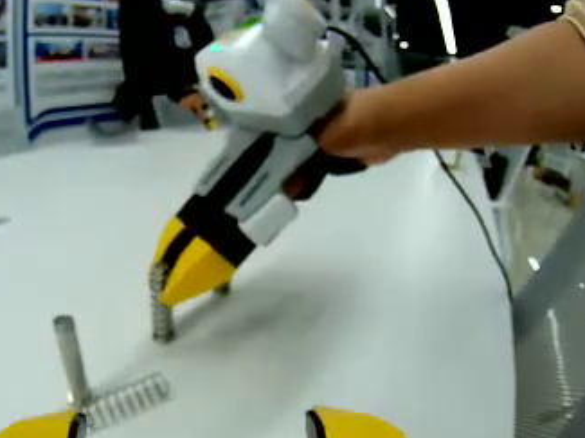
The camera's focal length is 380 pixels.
Compute the norm of the vector from the spot at (159, 406) to the bare pin @ (71, 355). Answer in centimeters.
Answer:
~5.9 cm
Compute the norm of the vector from the spot at (224, 343) to the spot at (22, 44). Answer in centimeters.
Answer:
~236.4 cm
Compute the norm of the vector from the spot at (216, 381) to the spot at (89, 211). Answer in centimeters.
Answer:
~36.1 cm
Compute the norm of the vector from the spot at (450, 109) to the spot at (249, 161). Answer in centimeters.
Answer:
~14.3 cm
